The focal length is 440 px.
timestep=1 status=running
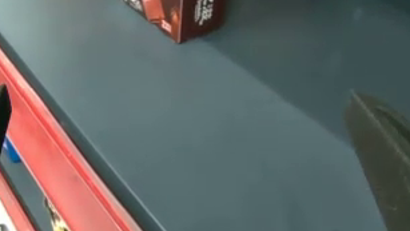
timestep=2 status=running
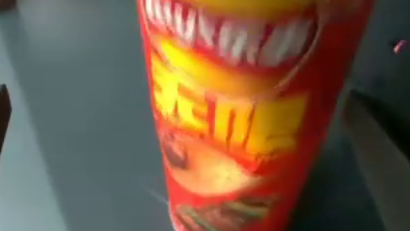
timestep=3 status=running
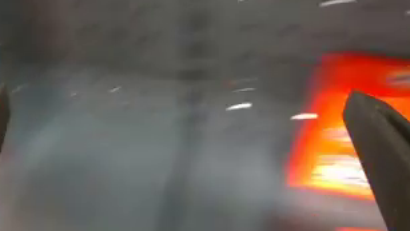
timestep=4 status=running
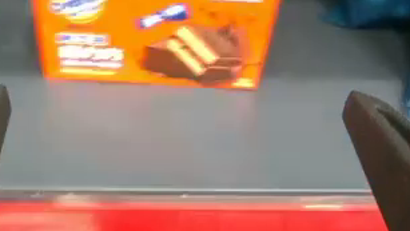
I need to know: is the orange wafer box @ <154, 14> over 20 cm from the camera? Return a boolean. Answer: True
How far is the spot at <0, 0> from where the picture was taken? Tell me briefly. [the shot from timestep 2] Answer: Around 34.9 cm.
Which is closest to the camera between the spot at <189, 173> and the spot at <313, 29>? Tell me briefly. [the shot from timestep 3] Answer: The nearer one is the spot at <313, 29>.
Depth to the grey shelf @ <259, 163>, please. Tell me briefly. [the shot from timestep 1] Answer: That's 25.8 cm.
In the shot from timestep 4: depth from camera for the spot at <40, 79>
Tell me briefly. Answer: About 33.9 cm.
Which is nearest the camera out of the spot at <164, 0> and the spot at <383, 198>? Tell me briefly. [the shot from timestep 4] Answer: Going with the spot at <383, 198>.
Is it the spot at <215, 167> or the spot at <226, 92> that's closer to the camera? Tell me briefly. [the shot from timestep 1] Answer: The spot at <215, 167>, by the look of it.
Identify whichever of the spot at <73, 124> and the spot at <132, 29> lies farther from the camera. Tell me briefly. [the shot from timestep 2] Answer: Probably the spot at <132, 29>.
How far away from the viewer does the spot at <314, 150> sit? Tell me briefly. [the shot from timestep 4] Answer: Its depth is about 32.7 cm.
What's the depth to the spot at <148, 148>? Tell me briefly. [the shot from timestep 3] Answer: About 35.9 cm from the camera.
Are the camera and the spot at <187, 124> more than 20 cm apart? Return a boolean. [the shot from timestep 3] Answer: True
